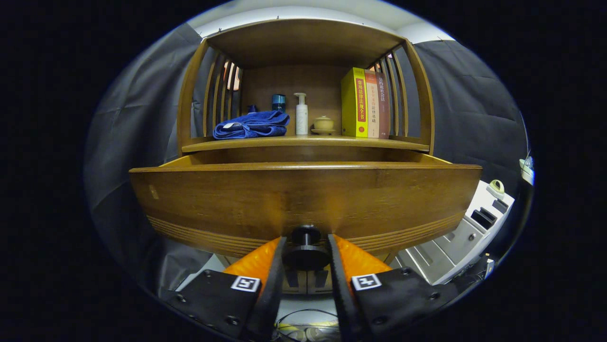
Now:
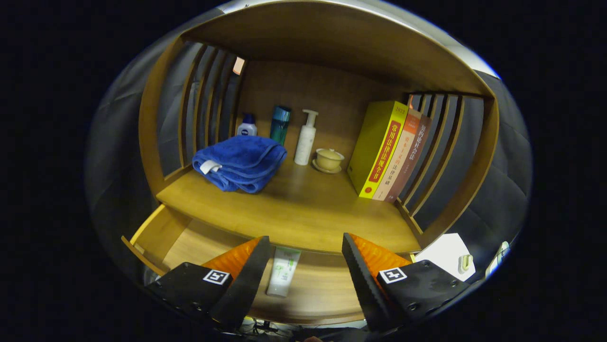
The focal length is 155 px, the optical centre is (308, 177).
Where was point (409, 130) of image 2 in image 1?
[370, 82]
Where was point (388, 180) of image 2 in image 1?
[373, 118]
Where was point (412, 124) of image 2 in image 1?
[371, 78]
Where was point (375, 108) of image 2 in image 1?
[345, 79]
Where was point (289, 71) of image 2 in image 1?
[276, 72]
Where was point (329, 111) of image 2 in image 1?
[314, 93]
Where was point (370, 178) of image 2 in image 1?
[358, 119]
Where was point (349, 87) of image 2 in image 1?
[323, 74]
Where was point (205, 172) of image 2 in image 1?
[227, 128]
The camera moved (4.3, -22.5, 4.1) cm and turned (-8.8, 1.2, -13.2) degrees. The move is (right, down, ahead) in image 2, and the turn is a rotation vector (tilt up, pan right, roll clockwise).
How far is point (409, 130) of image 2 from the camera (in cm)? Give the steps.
Match in image 1: (370, 82)
Lens distortion: too large to triangulate
Depth by eye ≈ 28.9 cm
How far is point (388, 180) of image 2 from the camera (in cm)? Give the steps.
Match in image 1: (373, 118)
Lens distortion: too large to triangulate
Depth by eye ≈ 35.0 cm
